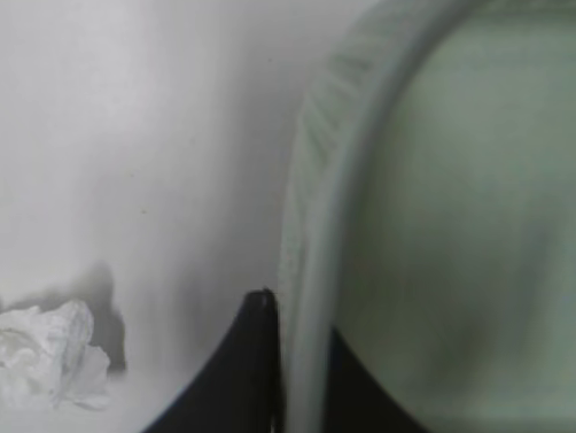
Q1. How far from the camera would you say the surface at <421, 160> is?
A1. 17.4 centimeters

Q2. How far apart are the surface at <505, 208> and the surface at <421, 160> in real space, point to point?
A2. 3.3 centimeters

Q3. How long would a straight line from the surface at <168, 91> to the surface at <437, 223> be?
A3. 9.9 centimeters

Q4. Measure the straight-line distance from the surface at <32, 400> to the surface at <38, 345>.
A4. 2.0 centimeters

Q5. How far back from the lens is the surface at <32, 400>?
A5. 18.8 centimeters

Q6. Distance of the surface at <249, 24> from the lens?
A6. 18.4 centimeters

